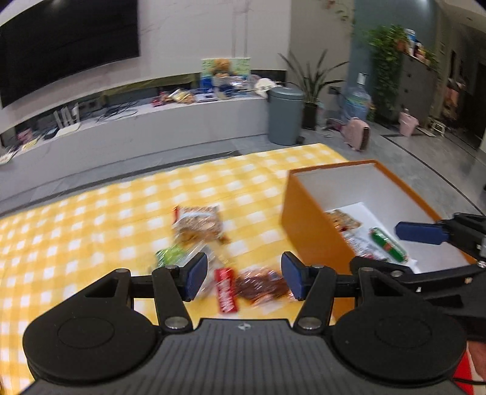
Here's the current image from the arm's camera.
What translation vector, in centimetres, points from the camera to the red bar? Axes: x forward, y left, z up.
(29.3, 2.5, -11.8)
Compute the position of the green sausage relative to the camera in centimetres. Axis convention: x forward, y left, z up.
(33.8, -25.4, -6.9)
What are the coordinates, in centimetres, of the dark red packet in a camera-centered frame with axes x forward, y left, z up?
(30.2, -2.5, -11.2)
